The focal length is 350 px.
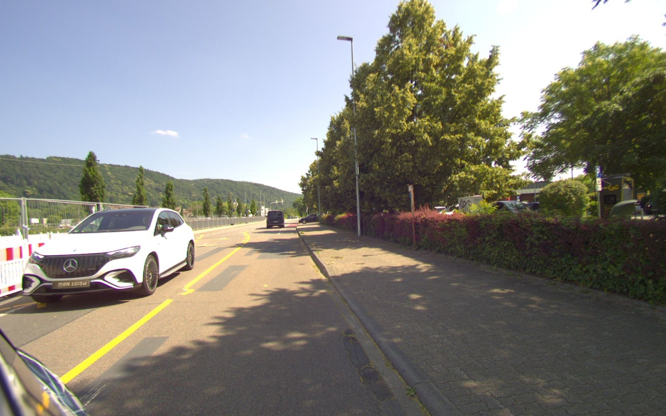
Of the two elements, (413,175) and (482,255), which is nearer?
(482,255)

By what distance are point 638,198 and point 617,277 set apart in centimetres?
946

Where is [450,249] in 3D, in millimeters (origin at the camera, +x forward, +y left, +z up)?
(9314, -3105, -1057)

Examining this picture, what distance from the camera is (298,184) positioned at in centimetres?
6029

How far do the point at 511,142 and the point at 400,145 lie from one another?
6419 millimetres

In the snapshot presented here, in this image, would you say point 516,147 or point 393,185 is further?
point 516,147

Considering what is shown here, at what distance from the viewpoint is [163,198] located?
37569 millimetres

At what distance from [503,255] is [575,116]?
1894 cm

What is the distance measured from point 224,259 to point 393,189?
744 centimetres

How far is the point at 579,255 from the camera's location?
215 inches

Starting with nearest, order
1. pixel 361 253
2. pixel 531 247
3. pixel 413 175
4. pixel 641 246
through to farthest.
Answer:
pixel 641 246 < pixel 531 247 < pixel 361 253 < pixel 413 175

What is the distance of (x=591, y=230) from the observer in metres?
5.23

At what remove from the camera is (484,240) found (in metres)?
7.76

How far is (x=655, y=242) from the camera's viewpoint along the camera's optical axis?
431 cm

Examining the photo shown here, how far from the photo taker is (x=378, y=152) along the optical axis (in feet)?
51.0

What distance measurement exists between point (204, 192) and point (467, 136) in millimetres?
44682

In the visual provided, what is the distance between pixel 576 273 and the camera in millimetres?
5509

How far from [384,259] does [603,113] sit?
1525cm

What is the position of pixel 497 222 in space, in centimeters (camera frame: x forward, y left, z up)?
(731, -341, -29)

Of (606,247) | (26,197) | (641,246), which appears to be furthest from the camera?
(26,197)

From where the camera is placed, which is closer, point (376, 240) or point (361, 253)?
point (361, 253)

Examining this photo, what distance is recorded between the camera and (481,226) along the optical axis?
7.78 m

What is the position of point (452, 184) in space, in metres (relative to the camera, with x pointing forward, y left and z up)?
(14.35, -4.89, 0.95)
